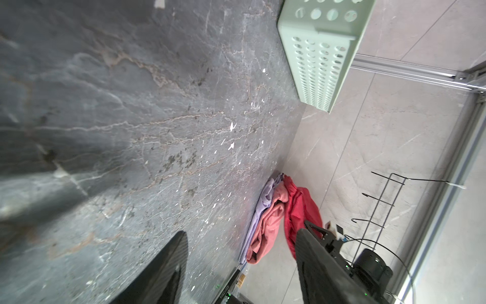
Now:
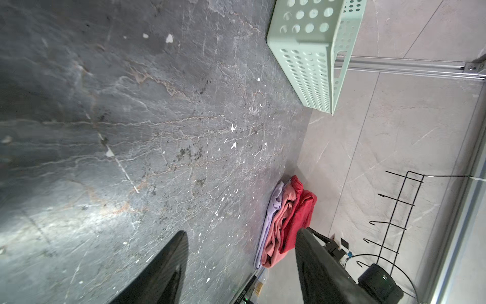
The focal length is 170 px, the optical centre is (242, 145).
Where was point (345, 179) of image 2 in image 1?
[332, 177]
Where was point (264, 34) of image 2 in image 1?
[276, 16]
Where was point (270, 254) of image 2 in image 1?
[256, 250]
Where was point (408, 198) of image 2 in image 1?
[389, 198]
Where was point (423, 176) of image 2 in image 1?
[404, 179]
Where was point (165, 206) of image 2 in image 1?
[146, 226]
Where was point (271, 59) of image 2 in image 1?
[279, 47]
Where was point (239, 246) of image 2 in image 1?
[226, 247]
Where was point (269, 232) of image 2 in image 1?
[256, 229]
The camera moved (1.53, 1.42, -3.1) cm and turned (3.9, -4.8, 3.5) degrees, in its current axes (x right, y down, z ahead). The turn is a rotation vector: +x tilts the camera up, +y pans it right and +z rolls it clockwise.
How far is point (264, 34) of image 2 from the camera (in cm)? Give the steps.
Same point in image 1: (276, 16)
Lens distortion: small, but non-square pixels can throw off triangulation
Depth ≈ 21.4 cm
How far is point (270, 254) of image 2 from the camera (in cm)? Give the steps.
Same point in image 1: (256, 250)
Lens distortion: small, but non-square pixels can throw off triangulation
Depth ≈ 46.3 cm
